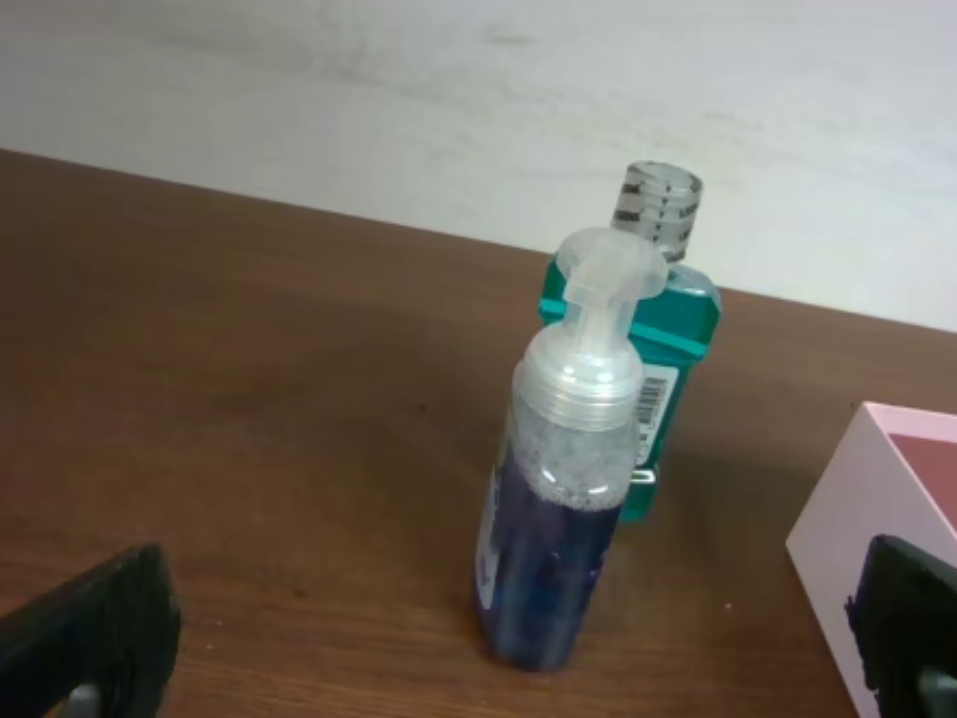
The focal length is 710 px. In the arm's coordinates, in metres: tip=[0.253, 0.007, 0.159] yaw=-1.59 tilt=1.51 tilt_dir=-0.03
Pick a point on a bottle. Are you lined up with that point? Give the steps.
Bottle: pixel (560, 476)
Going straight down, the gripper lands: below the picture
Error right in the picture ≈ 0.028 m
Error up in the picture ≈ 0.111 m
Picture right, in the arm's axes = (cos(yaw), sin(yaw)) = (cos(-1.59), sin(-1.59)) = (-0.019, -1.000)
Picture up, in the arm's axes = (-sin(yaw), cos(yaw)) = (1.000, -0.019)
Move = error right * picture right + error up * picture up = 0.028 * (-0.019, -1.000) + 0.111 * (1.000, -0.019) = (0.110, -0.030) m
New position = tip + move = (0.253, 0.007) + (0.110, -0.030) = (0.363, -0.023) m
Distance to move = sqrt(0.110^2 + (-0.030)^2) = 0.114 m
Lined up (within 0.02 m)? 0.114 >= 0.02, so no
